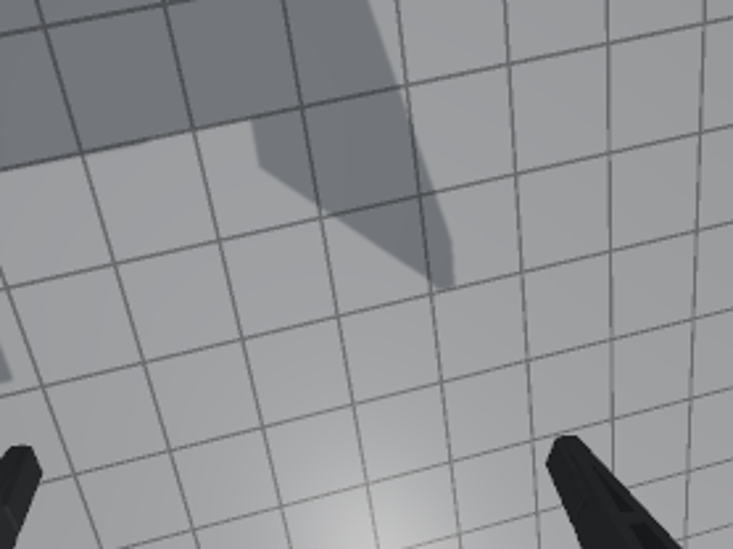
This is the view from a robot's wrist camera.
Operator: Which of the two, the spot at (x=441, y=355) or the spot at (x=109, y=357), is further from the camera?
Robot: The spot at (x=441, y=355).
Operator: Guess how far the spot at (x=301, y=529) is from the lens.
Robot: 6.2 inches.
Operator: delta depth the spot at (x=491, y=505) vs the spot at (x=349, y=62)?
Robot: 1.3 inches.
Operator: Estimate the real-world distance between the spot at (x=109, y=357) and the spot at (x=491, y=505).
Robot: 4.5 inches.
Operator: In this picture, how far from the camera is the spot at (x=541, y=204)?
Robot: 6.3 inches.
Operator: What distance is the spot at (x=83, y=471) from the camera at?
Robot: 5.4 inches.
